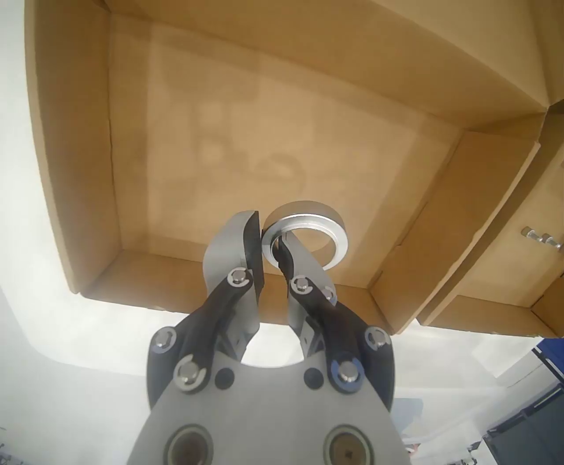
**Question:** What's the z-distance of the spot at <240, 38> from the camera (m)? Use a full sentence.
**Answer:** In this image, the depth of the spot at <240, 38> is roughly 0.140m.

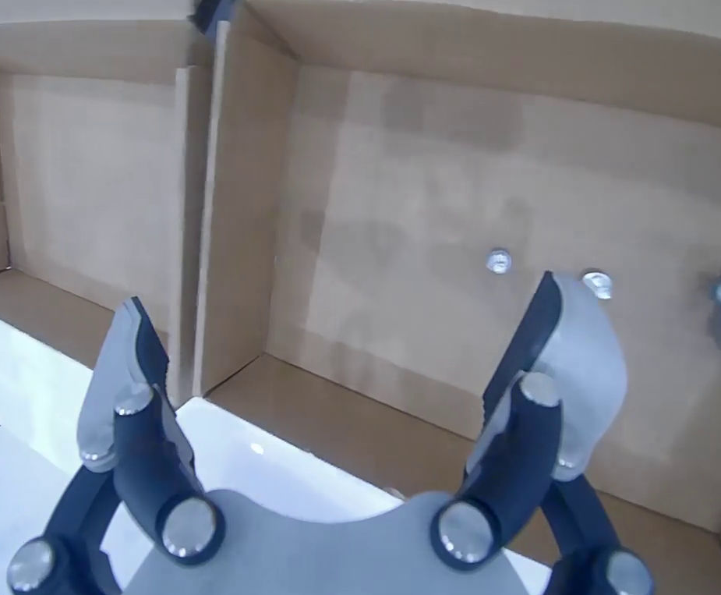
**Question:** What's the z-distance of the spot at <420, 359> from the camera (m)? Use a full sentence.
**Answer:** In this image, the depth of the spot at <420, 359> is roughly 0.238m.

